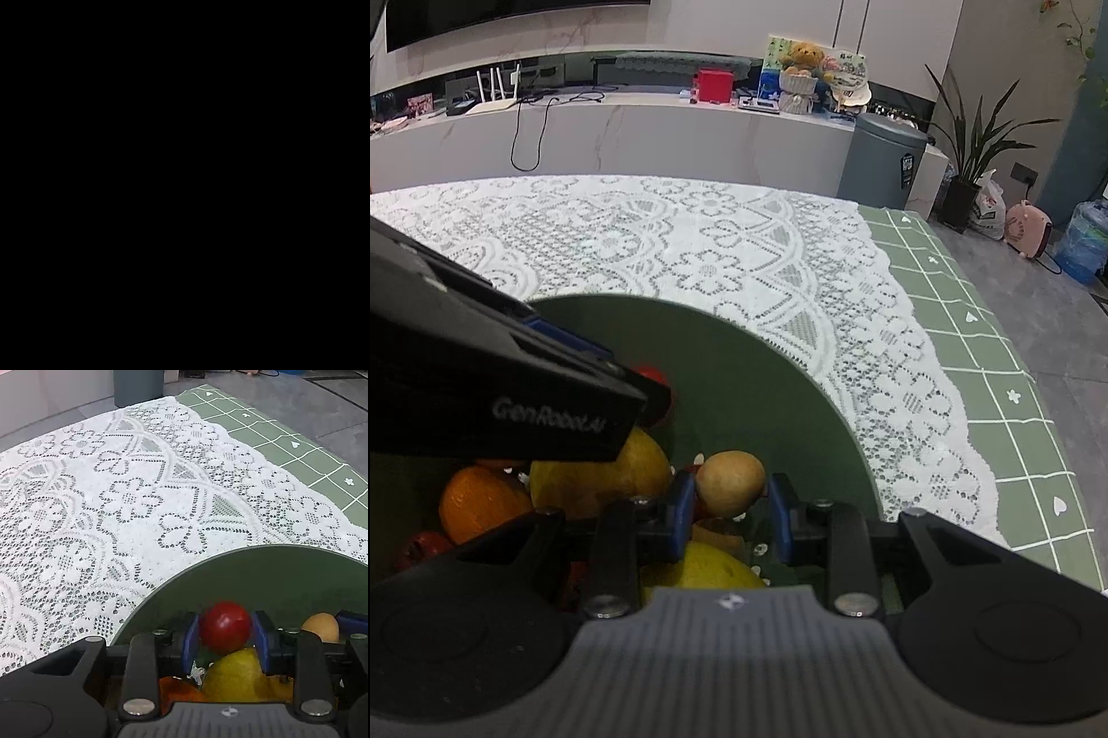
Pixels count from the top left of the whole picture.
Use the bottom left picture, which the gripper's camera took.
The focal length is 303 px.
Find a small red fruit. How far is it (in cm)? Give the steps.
Pixel: (226, 626)
Opposite edges: (210, 651), (240, 606)
Size in the image = √((240 - 210)² + (651 - 606)²) = 54 px
Physical size ≈ 2.9 cm
Depth = focal length · physical size / size in the image = 303 · 2.9 / 54 = 16.3 cm
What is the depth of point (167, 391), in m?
1.450
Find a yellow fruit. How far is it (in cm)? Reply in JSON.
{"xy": [240, 676], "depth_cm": 13.7}
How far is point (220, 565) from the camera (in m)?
0.160
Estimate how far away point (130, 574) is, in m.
0.238
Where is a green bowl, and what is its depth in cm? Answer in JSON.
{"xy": [292, 576], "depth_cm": 18.0}
